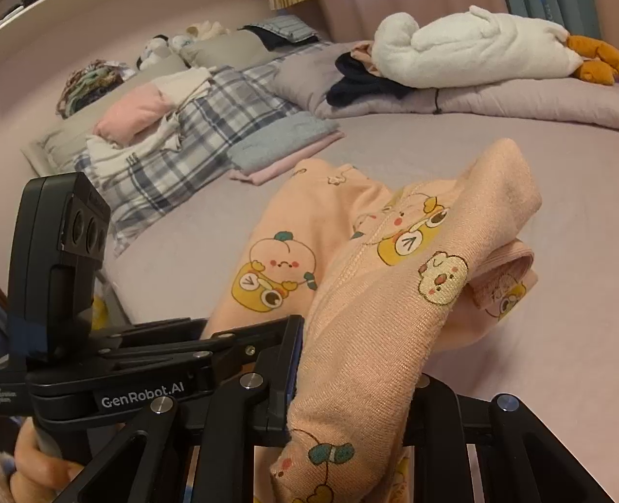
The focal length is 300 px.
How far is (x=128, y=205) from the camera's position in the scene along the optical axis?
695 mm

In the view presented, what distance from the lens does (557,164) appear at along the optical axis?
1.050 feet

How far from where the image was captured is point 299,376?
8.4 centimetres

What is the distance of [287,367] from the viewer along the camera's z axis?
0.090 m

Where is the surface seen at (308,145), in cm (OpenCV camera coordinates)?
(-0.5, -24.0, 65.3)

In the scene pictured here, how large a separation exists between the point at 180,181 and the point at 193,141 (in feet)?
0.403

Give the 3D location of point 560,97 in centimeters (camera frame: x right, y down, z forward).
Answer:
(48.8, -30.7, 37.6)

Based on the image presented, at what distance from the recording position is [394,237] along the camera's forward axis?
0.107m

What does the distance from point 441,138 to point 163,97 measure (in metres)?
0.756

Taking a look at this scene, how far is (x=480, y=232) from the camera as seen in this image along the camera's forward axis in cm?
7.5

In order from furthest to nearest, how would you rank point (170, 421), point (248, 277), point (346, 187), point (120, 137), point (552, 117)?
point (120, 137) → point (552, 117) → point (346, 187) → point (248, 277) → point (170, 421)

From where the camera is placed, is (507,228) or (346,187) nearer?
(507,228)

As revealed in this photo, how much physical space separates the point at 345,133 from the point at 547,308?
2.082 feet

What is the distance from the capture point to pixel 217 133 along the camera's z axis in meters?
0.784

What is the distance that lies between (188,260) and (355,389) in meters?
0.469

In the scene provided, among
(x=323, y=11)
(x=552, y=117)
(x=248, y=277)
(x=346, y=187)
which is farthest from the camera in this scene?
(x=323, y=11)

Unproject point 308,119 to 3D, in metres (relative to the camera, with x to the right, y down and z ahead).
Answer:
(-0.008, -0.327, 0.694)

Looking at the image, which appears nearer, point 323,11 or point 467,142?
point 467,142

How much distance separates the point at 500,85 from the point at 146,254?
2.808 ft

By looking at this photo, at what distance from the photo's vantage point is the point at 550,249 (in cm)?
22.9

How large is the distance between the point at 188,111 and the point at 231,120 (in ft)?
0.463

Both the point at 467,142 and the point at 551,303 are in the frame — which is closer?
the point at 551,303

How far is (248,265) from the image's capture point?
0.524 feet
